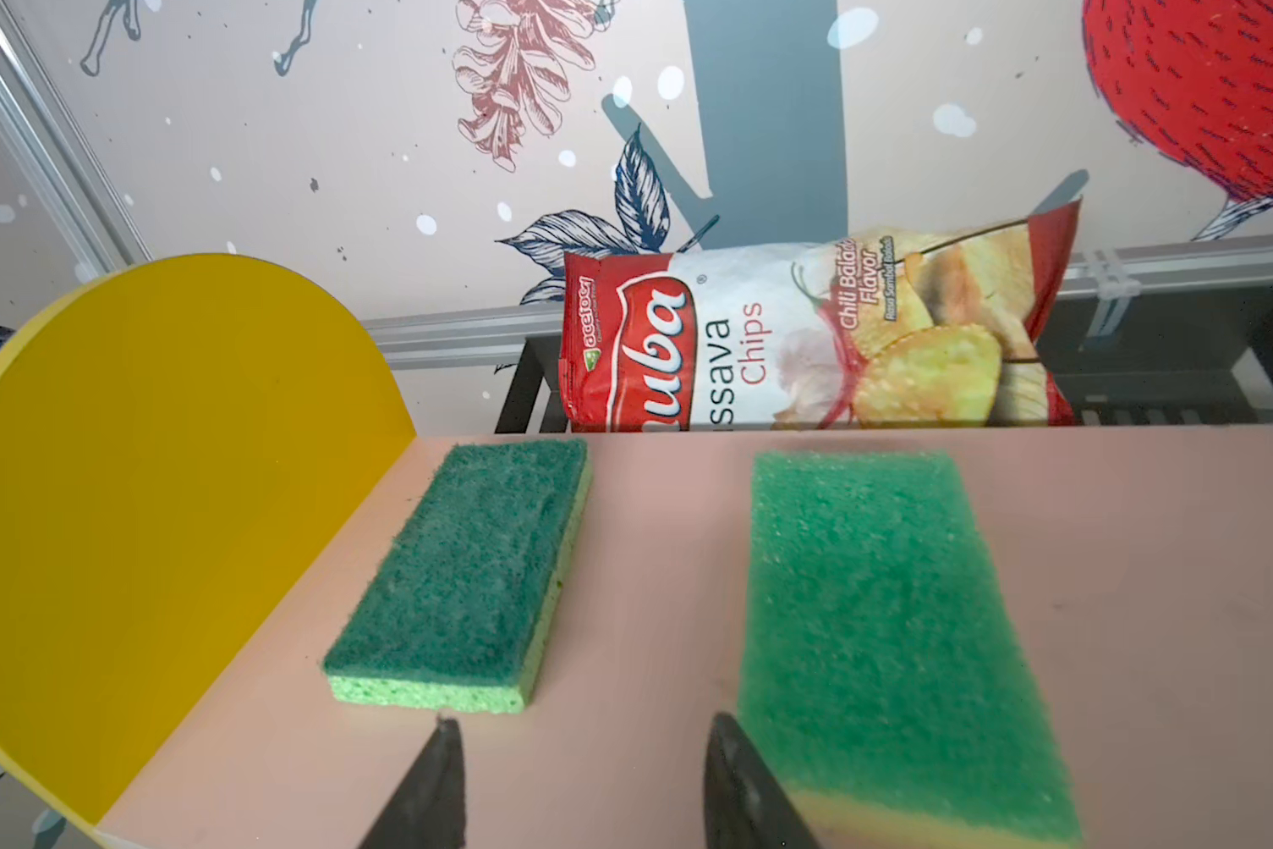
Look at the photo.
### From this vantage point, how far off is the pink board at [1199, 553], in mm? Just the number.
174

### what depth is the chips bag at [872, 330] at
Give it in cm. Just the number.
28.4

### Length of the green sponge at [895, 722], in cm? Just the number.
11.5

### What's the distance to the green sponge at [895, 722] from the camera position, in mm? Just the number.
136

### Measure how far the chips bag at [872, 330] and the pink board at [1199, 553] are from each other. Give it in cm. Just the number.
14.3

